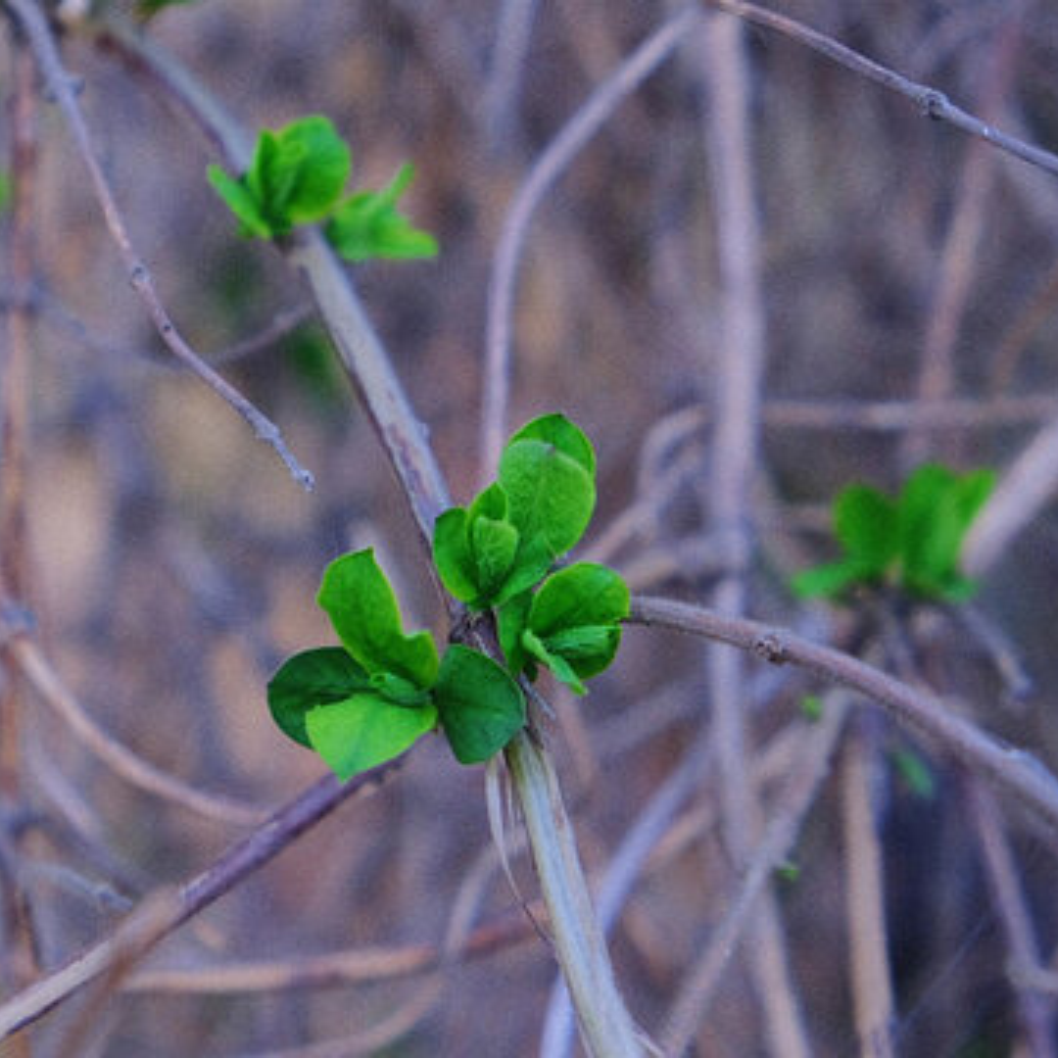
the depth at the green leaf cluster @ column 486, row 577?
=> 0.196 m
